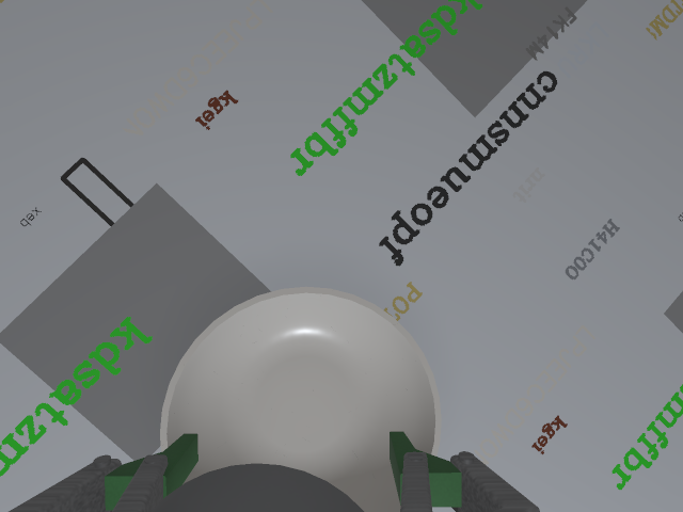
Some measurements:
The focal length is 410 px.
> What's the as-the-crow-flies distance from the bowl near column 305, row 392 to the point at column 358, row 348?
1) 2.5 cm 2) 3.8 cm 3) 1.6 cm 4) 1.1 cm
2
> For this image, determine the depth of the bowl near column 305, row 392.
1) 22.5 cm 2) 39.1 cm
1
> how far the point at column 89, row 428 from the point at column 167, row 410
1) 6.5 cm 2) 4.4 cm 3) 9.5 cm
1
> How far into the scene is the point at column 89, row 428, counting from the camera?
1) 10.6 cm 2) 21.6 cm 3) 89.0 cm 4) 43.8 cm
2
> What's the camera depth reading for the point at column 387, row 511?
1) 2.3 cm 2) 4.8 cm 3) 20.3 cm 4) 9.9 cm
3
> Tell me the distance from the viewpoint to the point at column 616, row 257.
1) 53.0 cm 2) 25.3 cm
2
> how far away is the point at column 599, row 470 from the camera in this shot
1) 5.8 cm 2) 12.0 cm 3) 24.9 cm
3
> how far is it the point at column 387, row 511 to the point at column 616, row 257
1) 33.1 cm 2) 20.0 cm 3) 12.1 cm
2
